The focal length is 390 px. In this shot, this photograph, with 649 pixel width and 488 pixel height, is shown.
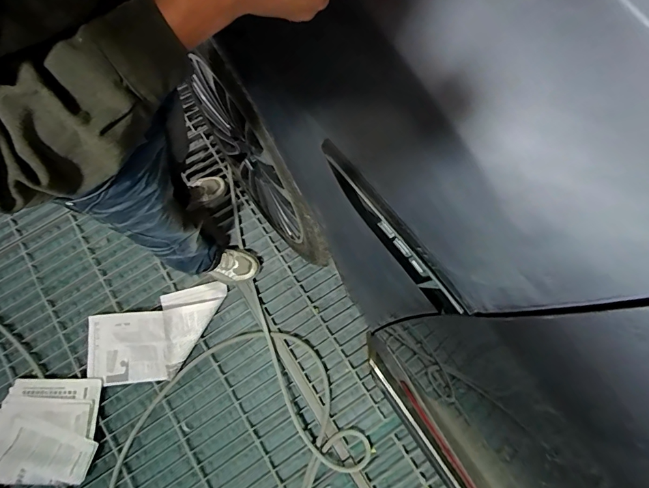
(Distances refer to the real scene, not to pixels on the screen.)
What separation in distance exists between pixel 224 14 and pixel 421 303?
33.9 centimetres

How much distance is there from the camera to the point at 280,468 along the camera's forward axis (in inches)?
44.32

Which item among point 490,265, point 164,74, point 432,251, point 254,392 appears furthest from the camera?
point 254,392

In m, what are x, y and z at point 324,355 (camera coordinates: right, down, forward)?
(-0.006, 0.333, 1.214)

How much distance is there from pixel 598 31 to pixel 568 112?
4.5 centimetres

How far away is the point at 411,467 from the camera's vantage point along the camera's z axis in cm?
116.1

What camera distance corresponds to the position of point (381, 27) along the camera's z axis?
303 millimetres

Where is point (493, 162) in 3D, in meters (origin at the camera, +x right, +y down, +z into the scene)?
(0.120, -0.060, 0.295)

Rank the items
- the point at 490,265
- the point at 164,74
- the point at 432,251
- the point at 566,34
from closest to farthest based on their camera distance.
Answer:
the point at 566,34 < the point at 164,74 < the point at 490,265 < the point at 432,251

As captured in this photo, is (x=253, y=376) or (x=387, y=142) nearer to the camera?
(x=387, y=142)

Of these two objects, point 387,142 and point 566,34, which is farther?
point 387,142

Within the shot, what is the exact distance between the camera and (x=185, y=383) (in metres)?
1.152

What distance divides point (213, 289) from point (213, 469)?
0.497 m

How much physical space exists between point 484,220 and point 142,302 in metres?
1.137

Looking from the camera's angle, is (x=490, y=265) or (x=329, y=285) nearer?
(x=490, y=265)

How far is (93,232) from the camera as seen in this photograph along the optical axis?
121.7 cm

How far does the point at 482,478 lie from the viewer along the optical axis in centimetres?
68.1

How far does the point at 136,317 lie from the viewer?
1119 millimetres

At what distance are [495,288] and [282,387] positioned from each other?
0.910m

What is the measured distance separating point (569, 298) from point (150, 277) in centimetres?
115.3

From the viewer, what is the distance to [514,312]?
1.116 ft

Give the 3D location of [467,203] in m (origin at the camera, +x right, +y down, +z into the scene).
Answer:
(0.111, -0.033, 0.322)

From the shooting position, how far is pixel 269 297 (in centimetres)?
122.6
